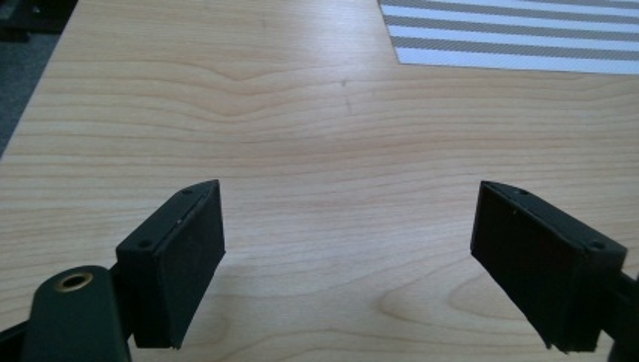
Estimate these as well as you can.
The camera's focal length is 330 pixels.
Query: Find the depth of the point at (71, 24). No need to be exact.
Result: About 176 millimetres from the camera.
Query: Estimate the distance between the camera and the point at (397, 344). No need to be exact.
Result: Estimated at 115 millimetres.
Query: distance camera the point at (344, 89)
No need to be exact.
Result: I'd say 177 millimetres.
Query: Say the depth of the point at (593, 64). No need to be exact.
Result: 223 millimetres or so.
Query: Estimate depth: the point at (427, 196). No need to be exact.
Result: Looks like 148 millimetres.
Query: Estimate how far the point at (397, 344) lies from the point at (427, 196) in the physical scene. No need to be exact.
Result: Around 64 millimetres, point to point.
Query: what is distance of the point at (140, 317) to the camera
No need to be exact.
Result: The point at (140, 317) sits about 66 millimetres away.
Query: distance camera the point at (547, 243)
No need to be exact.
Result: Roughly 69 millimetres from the viewpoint.
